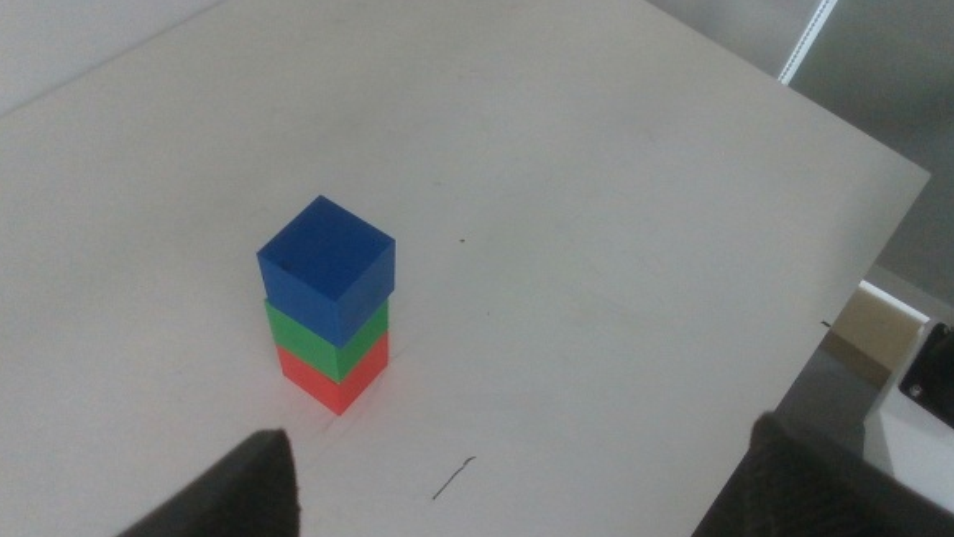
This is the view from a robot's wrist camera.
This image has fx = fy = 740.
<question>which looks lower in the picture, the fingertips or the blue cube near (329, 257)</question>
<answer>the fingertips</answer>
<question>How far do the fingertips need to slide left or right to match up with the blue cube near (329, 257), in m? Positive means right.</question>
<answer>-0.094</answer>
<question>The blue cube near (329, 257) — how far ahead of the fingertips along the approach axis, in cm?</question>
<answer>27.0</answer>
